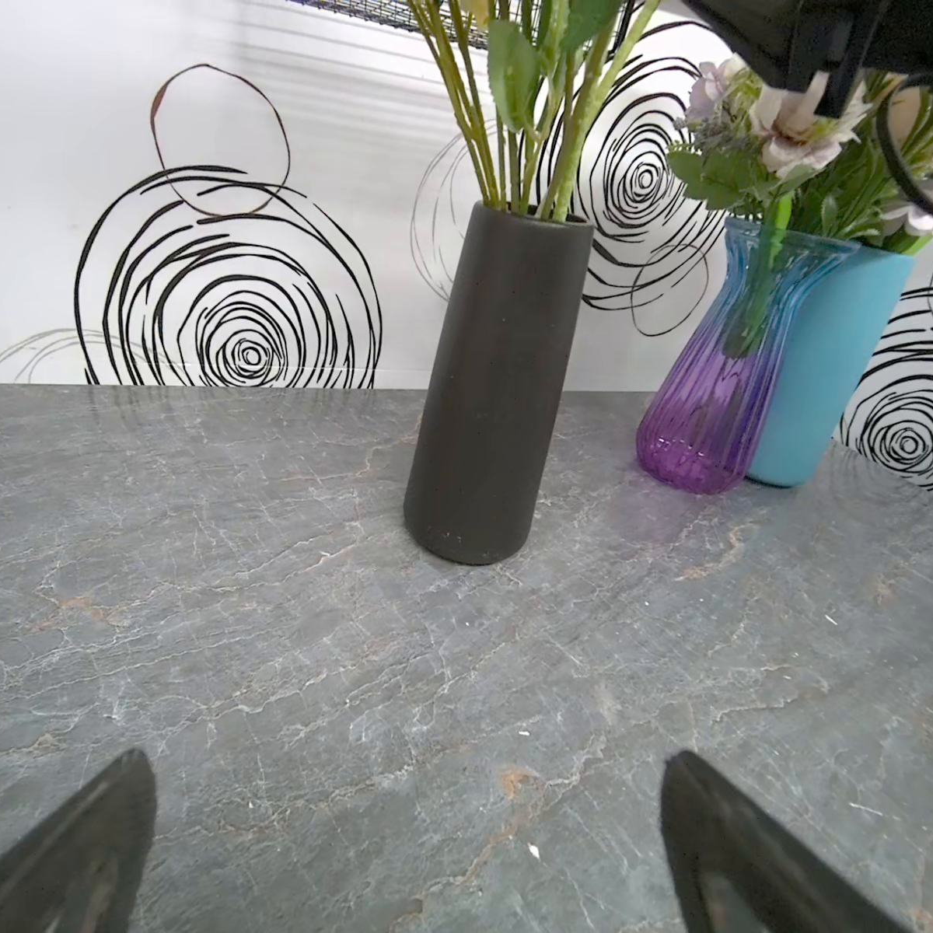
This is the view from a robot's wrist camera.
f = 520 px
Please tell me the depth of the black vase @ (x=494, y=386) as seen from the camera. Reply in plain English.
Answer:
The depth is 305mm.
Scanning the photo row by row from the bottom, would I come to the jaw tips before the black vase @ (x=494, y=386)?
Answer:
Yes.
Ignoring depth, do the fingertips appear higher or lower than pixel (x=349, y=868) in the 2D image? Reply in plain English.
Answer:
The fingertips are higher in the 2D image.
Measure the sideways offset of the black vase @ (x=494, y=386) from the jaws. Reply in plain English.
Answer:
49mm right.
